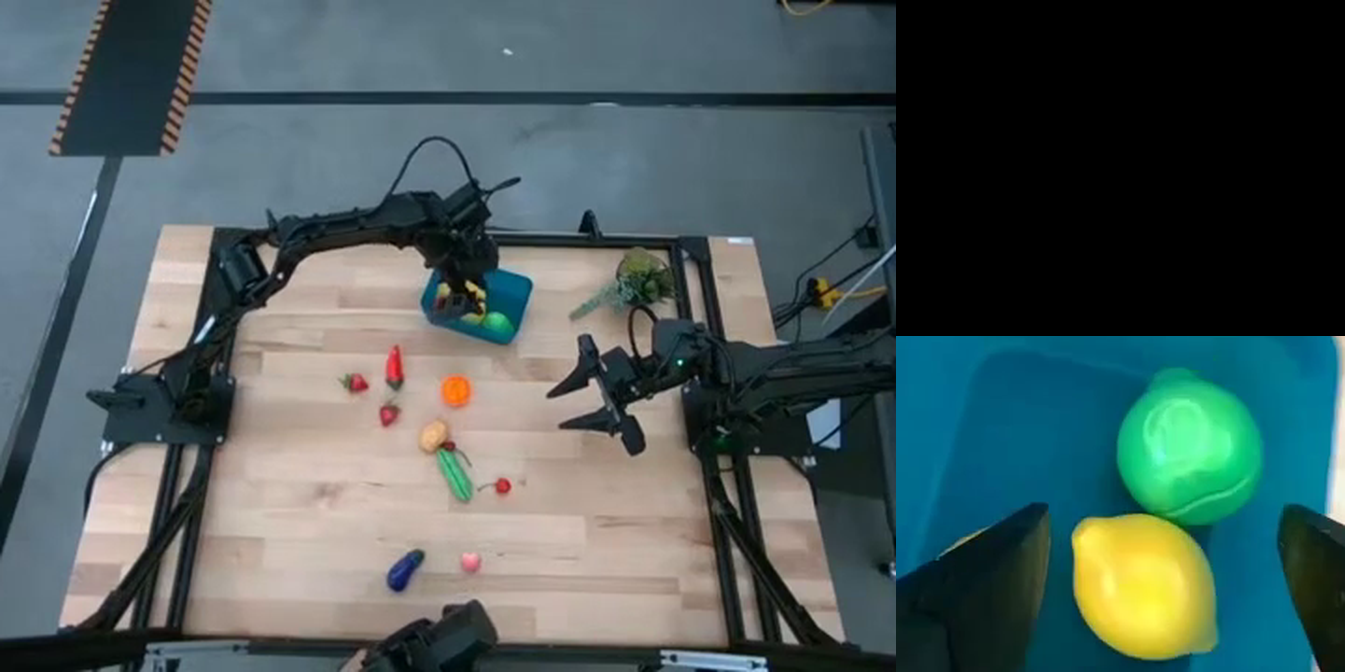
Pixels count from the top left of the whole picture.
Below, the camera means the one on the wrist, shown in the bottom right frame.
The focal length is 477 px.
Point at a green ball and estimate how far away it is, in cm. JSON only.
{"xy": [1188, 448], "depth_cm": 14.6}
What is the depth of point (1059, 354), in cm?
18.9
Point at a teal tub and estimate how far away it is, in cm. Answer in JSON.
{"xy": [916, 423], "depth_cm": 14.7}
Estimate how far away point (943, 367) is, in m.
0.160
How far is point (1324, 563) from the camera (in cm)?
8.5
